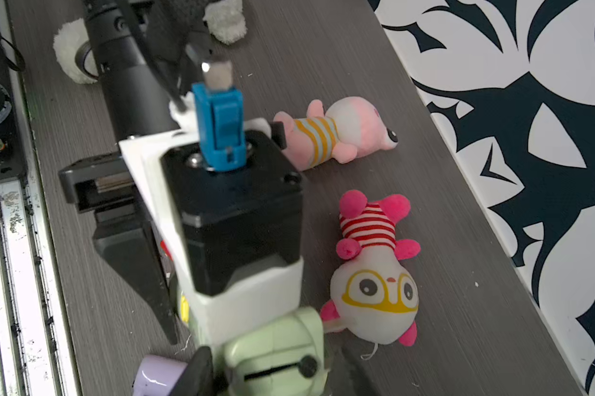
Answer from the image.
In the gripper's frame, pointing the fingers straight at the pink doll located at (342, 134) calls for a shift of 3.5 inches to the right and 3.2 inches down.
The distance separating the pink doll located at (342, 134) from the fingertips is 17.1 inches.
